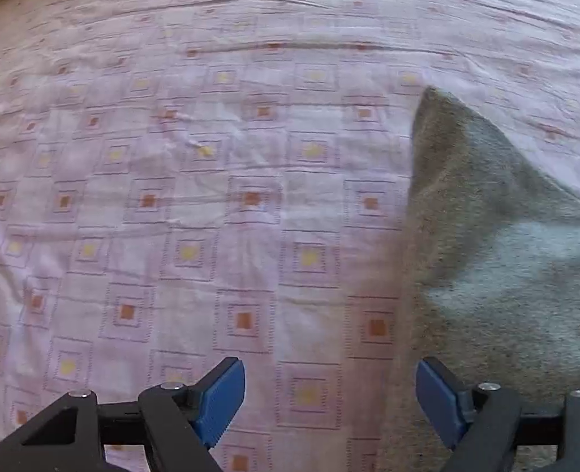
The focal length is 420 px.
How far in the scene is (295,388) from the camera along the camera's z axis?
8.98 inches

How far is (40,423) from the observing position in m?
0.08

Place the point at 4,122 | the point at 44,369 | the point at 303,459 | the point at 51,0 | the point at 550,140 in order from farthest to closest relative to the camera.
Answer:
the point at 51,0, the point at 4,122, the point at 550,140, the point at 44,369, the point at 303,459

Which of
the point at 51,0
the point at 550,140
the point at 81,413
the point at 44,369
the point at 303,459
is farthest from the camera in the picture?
the point at 51,0

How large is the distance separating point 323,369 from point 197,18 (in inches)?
15.40

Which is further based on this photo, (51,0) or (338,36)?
(51,0)

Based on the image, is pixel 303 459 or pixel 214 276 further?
pixel 214 276

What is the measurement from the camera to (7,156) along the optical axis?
349 mm

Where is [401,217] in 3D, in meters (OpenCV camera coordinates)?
(0.074, -0.013, 0.275)

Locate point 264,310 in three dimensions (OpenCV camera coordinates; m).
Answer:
(-0.016, 0.045, 0.253)

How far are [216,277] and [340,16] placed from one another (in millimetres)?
302

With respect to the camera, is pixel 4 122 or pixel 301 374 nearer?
pixel 301 374

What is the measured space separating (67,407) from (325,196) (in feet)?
0.75

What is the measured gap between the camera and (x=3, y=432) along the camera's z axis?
0.23 metres

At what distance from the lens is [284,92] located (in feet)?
1.12

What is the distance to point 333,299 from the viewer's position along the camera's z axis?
252mm

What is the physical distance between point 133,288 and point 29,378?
0.10m

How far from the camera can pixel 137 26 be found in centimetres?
43.0

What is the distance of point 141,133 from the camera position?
0.34 meters

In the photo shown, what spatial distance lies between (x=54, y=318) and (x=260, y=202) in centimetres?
17.0

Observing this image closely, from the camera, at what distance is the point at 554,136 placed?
303 millimetres

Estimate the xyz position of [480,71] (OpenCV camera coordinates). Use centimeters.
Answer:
(17.3, -15.8, 34.5)

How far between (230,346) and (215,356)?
0.01 m
